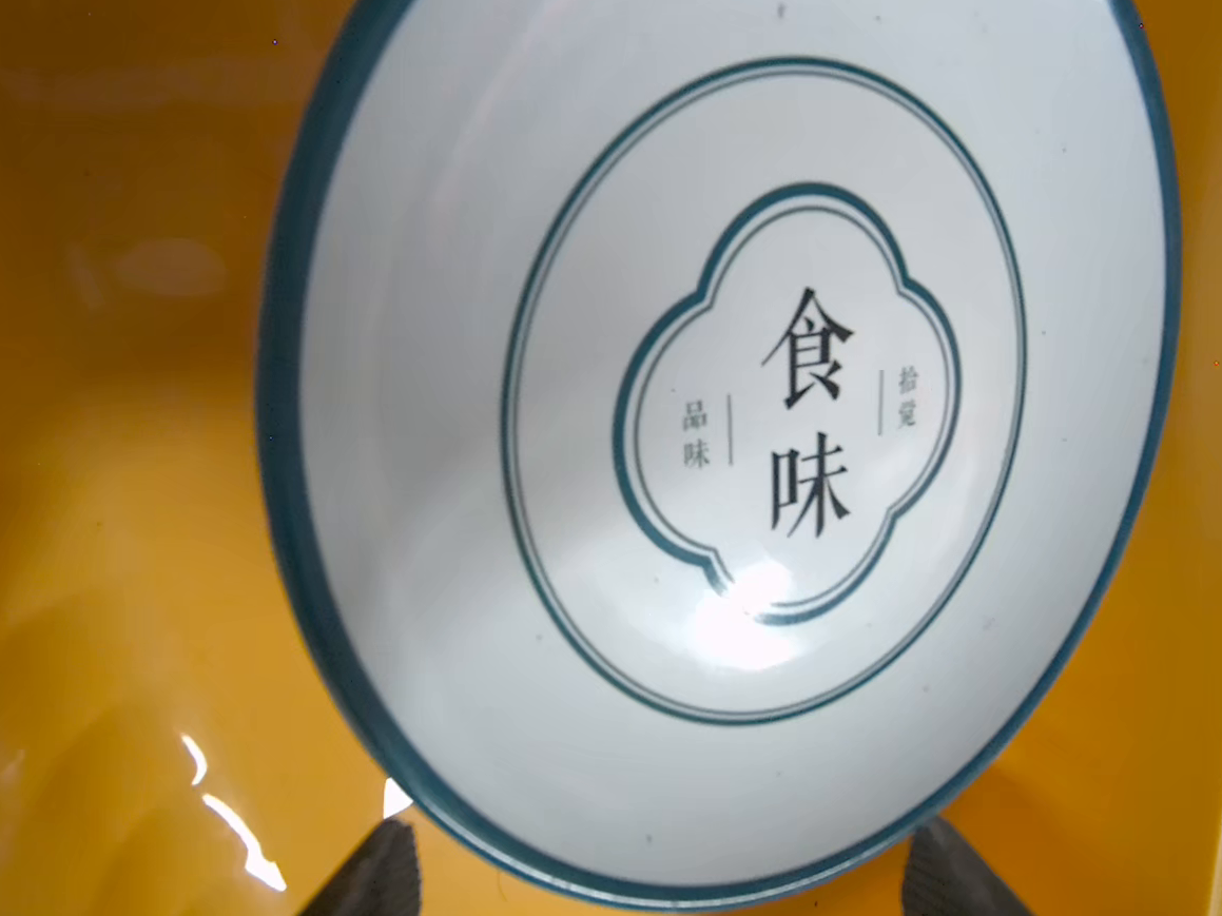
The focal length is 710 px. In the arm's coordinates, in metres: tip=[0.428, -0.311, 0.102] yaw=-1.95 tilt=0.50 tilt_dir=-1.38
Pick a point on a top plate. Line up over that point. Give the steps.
Top plate: at (721, 307)
Where the gripper would land: (587, 732)
Error right in the image ~ 0.028 m
Error up in the image ~ 0.066 m
Image right, in the arm's axes = (cos(yaw), sin(yaw)) = (cos(-1.95), sin(-1.95)) = (-0.370, -0.929)
Image up, in the arm's axes = (-sin(yaw), cos(yaw)) = (0.929, -0.370)
Move = error right * image right + error up * image up = 0.028 * (-0.370, -0.929) + 0.066 * (0.929, -0.370) = (0.051, -0.050) m
New position = tip + move = (0.428, -0.311) + (0.051, -0.050) = (0.479, -0.361) m
Distance to move = sqrt(0.051**2 + (-0.050)**2) = 0.071 m
Lined up before the move (within 0.02 m)? 0.071 >= 0.02, so no
